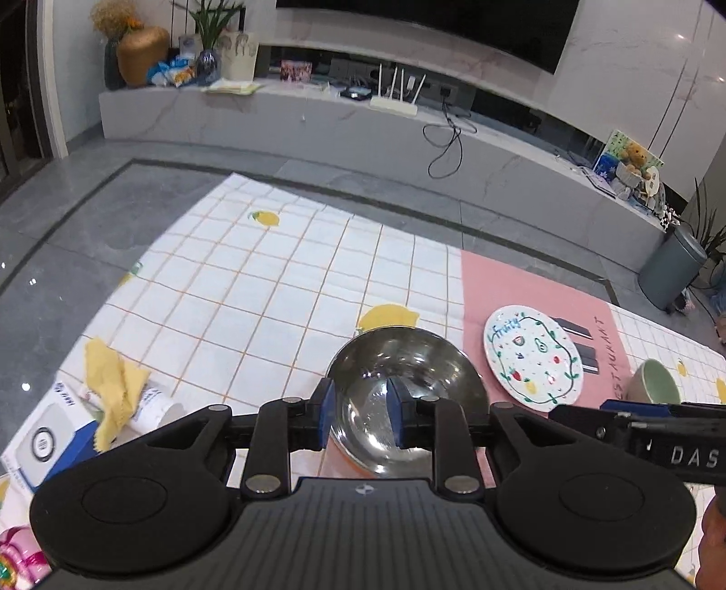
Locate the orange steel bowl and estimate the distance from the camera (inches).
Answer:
There isn't an orange steel bowl in this view.
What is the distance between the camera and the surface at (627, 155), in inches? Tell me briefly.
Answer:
The surface at (627, 155) sits about 45.3 inches away.
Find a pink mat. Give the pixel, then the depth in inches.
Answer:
(536, 291), 17.7 inches
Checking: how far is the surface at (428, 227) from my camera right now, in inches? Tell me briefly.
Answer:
Roughly 47.8 inches.
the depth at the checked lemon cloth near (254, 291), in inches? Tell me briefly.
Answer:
It's 14.1 inches away.
